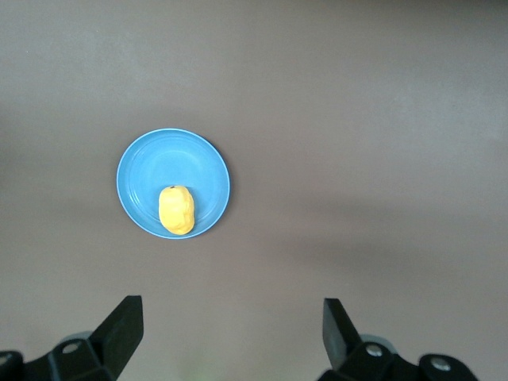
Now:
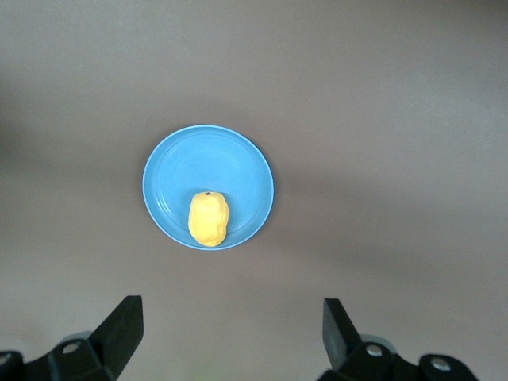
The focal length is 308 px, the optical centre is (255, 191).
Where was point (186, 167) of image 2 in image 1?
[153, 167]
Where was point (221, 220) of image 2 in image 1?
[185, 208]
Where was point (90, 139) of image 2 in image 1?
[71, 151]
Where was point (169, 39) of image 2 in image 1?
[129, 61]
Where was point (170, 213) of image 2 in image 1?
[143, 208]
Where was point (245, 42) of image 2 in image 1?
[191, 57]
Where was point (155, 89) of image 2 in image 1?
[122, 103]
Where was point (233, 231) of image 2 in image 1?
[201, 220]
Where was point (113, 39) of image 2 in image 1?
[83, 66]
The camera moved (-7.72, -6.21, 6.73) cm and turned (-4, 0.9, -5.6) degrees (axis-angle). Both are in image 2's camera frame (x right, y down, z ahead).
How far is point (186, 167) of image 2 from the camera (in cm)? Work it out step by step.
Same point in image 1: (153, 167)
Lens distortion: small
Without the rotation = (153, 167) rotated by (4, -0.9, 5.6) degrees = (151, 135)
Disparity in x = 151 - 186 = -35 px
Pixels from centre = 151 - 255 = -104 px
Depth = (focal length × move right - pixels from centre × move ahead) / disparity = (308 × (-7.72) - (-104) × 6.73) / (-35) = (-2377.76 - (-699.92)) / (-35) = -1677.84 / (-35) = 47.9 cm
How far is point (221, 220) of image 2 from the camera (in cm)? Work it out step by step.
Same point in image 1: (185, 208)
Lens distortion: small
Without the rotation = (185, 208) rotated by (4, -0.9, 5.6) degrees = (180, 179)
Disparity in x = 180 - 221 = -41 px
Pixels from centre = 180 - 255 = -75 px
Depth = (focal length × move right - pixels from centre × move ahead) / disparity = (308 × (-7.72) - (-75) × 6.73) / (-41) = (-2377.76 - (-504.75)) / (-41) = -1873.01 / (-41) = 45.7 cm
